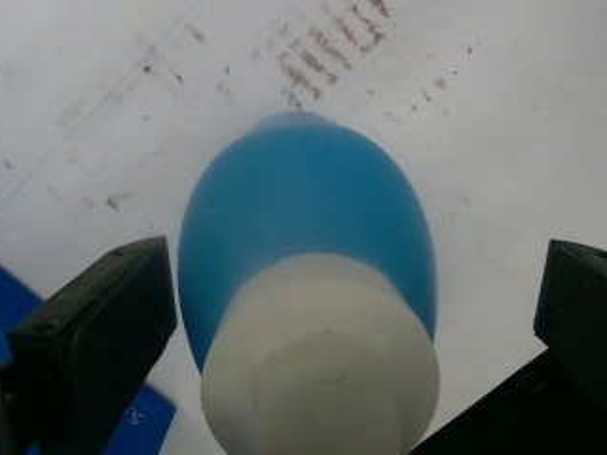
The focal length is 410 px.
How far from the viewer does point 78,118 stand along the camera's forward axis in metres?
0.22

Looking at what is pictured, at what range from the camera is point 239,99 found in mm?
220

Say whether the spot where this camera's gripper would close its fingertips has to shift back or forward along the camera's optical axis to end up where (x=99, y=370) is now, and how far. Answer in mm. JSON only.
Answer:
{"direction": "back", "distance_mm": 44}

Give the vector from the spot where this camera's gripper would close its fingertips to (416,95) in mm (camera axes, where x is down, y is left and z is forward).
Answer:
(-80, -50, 111)

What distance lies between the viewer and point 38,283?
0.24 m

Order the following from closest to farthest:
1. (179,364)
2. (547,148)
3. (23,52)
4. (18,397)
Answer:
(18,397) → (23,52) → (547,148) → (179,364)

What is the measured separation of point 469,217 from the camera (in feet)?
0.80

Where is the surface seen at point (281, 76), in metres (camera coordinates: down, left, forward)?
(-0.080, 0.011, 0.218)

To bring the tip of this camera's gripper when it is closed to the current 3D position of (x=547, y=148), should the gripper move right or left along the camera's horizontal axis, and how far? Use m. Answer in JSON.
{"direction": "right", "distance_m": 0.129}

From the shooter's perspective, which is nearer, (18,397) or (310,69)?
(18,397)

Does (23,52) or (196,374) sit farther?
(196,374)

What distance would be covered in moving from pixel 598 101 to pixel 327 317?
0.850 ft

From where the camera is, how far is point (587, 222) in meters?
0.25

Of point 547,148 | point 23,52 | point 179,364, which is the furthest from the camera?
point 179,364

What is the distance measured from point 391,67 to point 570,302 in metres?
0.17

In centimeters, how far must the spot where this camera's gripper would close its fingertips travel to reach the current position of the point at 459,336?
18.4

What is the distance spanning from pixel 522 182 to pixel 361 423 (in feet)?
0.77

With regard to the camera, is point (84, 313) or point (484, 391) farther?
point (484, 391)

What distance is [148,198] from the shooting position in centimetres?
23.1

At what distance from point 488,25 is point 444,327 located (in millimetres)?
177

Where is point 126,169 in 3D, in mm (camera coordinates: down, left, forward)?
(-32, 97, 227)

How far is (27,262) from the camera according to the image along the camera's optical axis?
0.778 ft

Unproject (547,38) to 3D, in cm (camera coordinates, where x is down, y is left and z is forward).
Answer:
(-10.3, -13.3, 21.9)

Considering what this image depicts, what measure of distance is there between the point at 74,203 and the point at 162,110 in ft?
0.23

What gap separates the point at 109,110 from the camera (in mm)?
219

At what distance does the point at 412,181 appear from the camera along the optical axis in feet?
0.77
